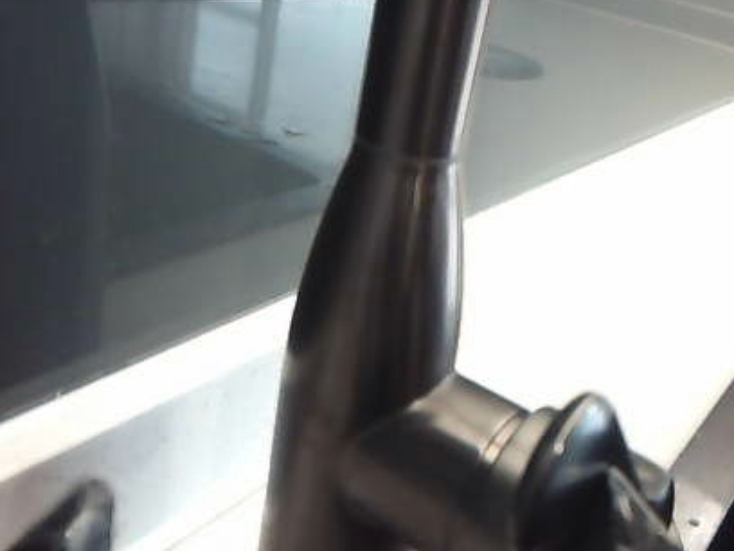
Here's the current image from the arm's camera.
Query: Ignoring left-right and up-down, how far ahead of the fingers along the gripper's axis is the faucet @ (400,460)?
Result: 6.0 centimetres
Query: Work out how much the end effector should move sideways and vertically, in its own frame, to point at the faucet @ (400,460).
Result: right 0.2 centimetres; down 5.9 centimetres
